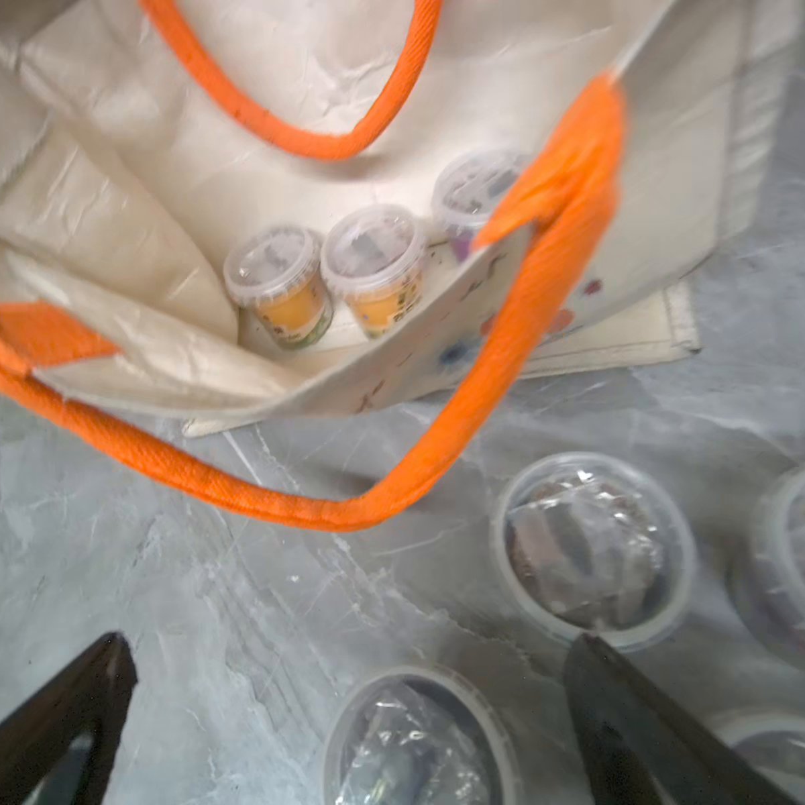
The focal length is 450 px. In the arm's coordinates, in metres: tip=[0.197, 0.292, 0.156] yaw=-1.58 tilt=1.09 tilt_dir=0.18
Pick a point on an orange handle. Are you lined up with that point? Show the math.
Orange handle: at (305, 143)
Spot straight below the gripper: (429, 689)
Gap right in the picture: about -0.043 m
Gap up in the picture: about 0.282 m
Picture right, in the arm's axes = (cos(yaw), sin(yaw)) = (cos(-1.58), sin(-1.58)) = (-0.009, -1.000)
Picture up, in the arm's axes = (-sin(yaw), cos(yaw)) = (1.000, -0.009)
Move = gap right * picture right + gap up * picture up = -0.043 * (-0.009, -1.000) + 0.282 * (1.000, -0.009) = (0.282, 0.040) m
Target = tip + move = (0.197, 0.292) + (0.282, 0.040) = (0.479, 0.332) m
Length of the move = sqrt(0.282^2 + 0.040^2) = 0.285 m
Lined up (within 0.02 m)? 0.285 >= 0.02, so no
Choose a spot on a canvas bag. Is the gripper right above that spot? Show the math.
Canvas bag: at (86, 174)
Spot straight below the gripper: (429, 689)
Gap right in the picture: about -0.122 m
Gap up in the picture: about 0.191 m
Picture right, in the arm's axes = (cos(yaw), sin(yaw)) = (cos(-1.58), sin(-1.58)) = (-0.009, -1.000)
Picture up, in the arm's axes = (-sin(yaw), cos(yaw)) = (1.000, -0.009)
Move = gap right * picture right + gap up * picture up = -0.122 * (-0.009, -1.000) + 0.191 * (1.000, -0.009) = (0.192, 0.120) m
Target = tip + move = (0.197, 0.292) + (0.192, 0.120) = (0.389, 0.412) m
Length of the move = sqrt(0.192^2 + 0.120^2) = 0.226 m
Lined up (within 0.02 m)? 0.226 >= 0.02, so no
